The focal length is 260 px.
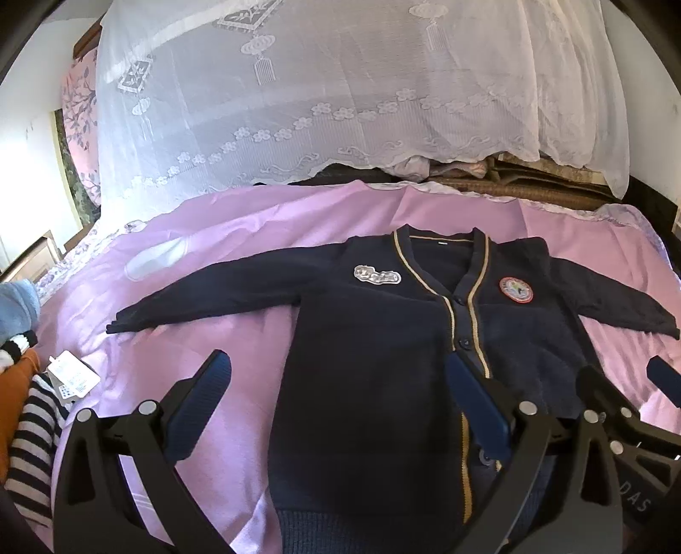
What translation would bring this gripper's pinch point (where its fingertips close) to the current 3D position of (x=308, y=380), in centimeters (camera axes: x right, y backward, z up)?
(-2.5, -8.0, -5.1)

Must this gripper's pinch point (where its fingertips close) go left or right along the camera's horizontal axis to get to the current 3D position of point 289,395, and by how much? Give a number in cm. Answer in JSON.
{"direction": "left", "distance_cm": 4.0}

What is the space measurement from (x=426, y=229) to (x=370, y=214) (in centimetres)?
10.7

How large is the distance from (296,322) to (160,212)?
2.417 ft

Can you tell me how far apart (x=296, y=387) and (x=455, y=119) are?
63.8 centimetres

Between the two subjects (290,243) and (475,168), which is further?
(475,168)

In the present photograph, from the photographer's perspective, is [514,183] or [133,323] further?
[514,183]

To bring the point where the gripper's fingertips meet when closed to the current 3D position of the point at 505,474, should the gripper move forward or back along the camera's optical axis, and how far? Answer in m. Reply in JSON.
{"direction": "back", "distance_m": 0.090}

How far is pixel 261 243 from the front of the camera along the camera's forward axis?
420 millimetres

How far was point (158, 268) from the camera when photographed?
391 mm

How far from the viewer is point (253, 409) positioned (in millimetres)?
200

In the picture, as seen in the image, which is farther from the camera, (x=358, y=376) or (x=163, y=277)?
(x=163, y=277)

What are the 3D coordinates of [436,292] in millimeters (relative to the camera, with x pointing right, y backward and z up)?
(112, -289, -15)

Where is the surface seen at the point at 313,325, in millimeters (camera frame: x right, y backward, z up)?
(-25, -262, -46)

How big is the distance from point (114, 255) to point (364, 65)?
763 mm

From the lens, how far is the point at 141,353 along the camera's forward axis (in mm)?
232

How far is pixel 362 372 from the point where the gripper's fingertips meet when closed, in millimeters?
95

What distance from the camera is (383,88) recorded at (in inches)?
20.11

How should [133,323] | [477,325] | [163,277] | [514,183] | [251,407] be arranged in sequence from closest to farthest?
[251,407]
[477,325]
[133,323]
[163,277]
[514,183]

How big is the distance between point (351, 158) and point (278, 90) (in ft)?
0.91

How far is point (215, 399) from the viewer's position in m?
0.09

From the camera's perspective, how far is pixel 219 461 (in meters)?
0.16

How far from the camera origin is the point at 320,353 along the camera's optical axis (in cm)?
23.4

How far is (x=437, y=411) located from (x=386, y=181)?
605 millimetres

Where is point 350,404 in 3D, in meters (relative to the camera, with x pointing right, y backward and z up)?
(0.009, -0.190, -0.097)

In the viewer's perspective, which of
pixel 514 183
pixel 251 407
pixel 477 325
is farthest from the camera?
pixel 514 183

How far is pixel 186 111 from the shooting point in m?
0.56
